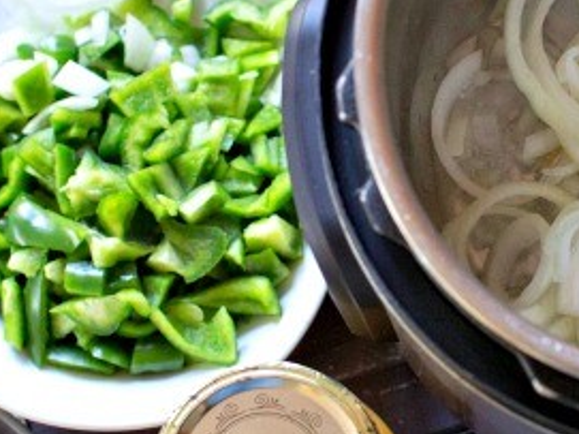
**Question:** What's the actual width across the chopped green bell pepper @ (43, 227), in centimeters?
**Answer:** About 1.5 cm.

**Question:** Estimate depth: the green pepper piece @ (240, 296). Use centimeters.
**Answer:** About 78.0 cm.

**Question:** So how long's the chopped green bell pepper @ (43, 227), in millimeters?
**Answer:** About 32 mm.

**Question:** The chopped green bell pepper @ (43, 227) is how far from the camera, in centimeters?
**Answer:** About 78.2 cm.

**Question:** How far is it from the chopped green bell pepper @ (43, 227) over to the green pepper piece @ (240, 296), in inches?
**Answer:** About 3.2 in.

